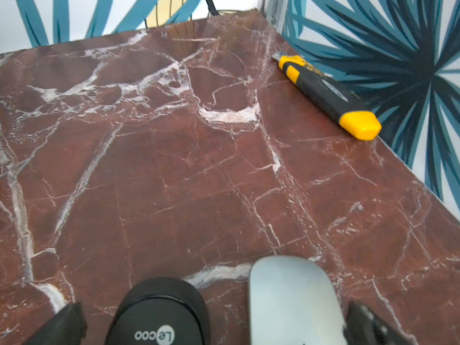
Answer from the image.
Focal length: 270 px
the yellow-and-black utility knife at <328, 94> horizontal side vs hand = right
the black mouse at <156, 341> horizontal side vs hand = left
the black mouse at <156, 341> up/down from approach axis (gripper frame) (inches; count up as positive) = -2.1
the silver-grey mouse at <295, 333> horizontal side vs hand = right
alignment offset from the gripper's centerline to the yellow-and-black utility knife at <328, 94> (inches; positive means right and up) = [4.7, 0.9]
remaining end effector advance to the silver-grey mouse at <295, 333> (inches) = 1.3
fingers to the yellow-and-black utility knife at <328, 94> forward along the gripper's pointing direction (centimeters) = 21.7
